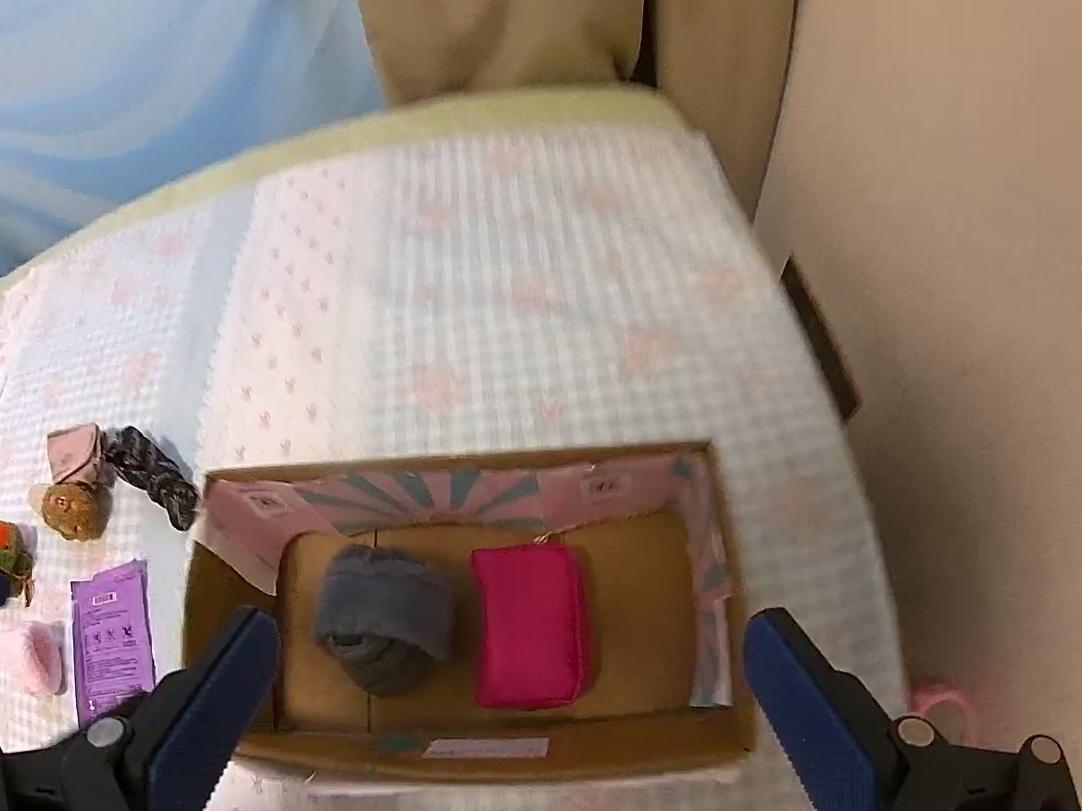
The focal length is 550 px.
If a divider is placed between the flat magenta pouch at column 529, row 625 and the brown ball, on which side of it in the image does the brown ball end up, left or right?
left
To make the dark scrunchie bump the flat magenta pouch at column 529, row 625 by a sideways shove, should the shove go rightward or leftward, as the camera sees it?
rightward
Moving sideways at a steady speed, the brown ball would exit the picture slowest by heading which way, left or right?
right
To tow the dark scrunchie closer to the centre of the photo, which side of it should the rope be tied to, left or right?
right
